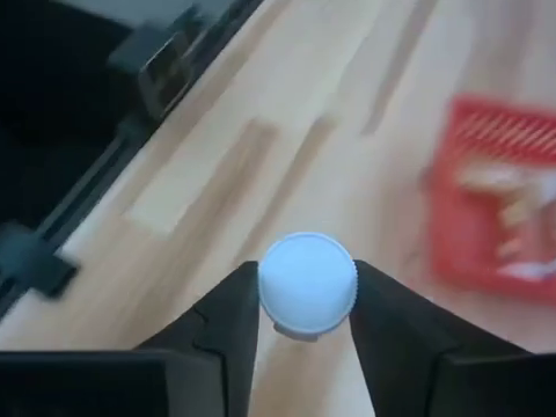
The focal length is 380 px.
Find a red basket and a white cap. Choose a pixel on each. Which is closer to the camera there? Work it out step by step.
Red basket: at (519, 134), depth ≈ 24.1 cm
White cap: at (306, 265), depth ≈ 9.7 cm
Depths: 9.7 < 24.1
Answer: white cap
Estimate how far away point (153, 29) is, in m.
0.245
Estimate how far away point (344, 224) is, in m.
0.252
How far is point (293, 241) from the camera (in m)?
0.100
